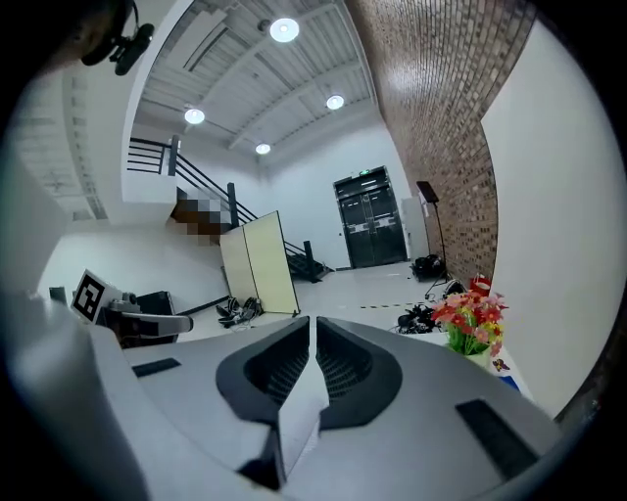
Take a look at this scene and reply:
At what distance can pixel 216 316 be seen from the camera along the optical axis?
2.822 metres

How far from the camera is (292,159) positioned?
19.018ft

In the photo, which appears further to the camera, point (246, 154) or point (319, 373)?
point (246, 154)

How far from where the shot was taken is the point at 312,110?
4.375m

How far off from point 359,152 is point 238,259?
5213mm

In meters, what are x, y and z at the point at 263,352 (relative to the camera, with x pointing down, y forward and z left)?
(0.119, 0.139, 0.056)

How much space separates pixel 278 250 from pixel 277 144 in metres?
6.033

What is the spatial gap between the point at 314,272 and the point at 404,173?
4366mm

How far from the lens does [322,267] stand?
215.37 inches

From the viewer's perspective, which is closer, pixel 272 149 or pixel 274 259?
pixel 274 259

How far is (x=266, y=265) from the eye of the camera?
2.600 m

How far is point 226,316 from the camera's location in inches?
99.77

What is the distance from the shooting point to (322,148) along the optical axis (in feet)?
17.033

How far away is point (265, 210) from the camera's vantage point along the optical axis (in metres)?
6.164

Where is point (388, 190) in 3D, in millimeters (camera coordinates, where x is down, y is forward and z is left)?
(-1902, 4469, -2522)

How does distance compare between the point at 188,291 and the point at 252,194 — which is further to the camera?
the point at 252,194

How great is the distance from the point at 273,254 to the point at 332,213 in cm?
348.3
